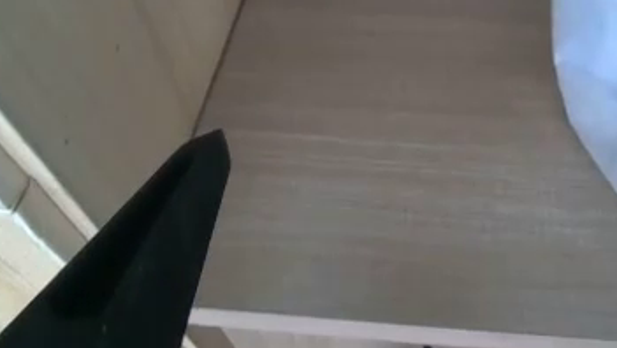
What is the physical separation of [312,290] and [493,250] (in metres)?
0.114

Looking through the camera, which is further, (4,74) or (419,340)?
(419,340)

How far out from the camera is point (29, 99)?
0.264m

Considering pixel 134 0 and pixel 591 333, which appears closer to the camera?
pixel 591 333

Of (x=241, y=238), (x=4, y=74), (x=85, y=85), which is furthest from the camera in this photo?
(x=241, y=238)

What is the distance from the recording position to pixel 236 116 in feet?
1.419

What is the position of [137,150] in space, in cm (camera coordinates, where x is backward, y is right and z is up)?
(-35.7, -9.6, 1.3)

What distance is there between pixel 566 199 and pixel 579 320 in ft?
0.273

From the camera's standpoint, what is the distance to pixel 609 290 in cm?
32.2

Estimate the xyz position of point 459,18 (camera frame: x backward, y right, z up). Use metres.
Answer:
(-0.467, 0.128, 0.128)

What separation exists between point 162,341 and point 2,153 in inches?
7.45

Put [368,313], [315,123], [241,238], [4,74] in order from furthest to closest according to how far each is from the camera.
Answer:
[315,123] > [241,238] > [368,313] > [4,74]

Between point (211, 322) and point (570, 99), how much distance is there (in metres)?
0.264

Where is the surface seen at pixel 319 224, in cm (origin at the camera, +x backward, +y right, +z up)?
(-37.4, 1.0, -3.3)

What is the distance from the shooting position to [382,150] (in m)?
0.401

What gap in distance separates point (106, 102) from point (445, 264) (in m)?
0.211

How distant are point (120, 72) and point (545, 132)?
0.908 ft

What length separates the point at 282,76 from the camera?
450 millimetres

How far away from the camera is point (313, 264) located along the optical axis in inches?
14.13

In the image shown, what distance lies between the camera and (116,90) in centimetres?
32.9

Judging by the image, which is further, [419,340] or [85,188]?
[419,340]

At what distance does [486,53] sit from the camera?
17.39 inches

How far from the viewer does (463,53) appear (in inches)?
17.49
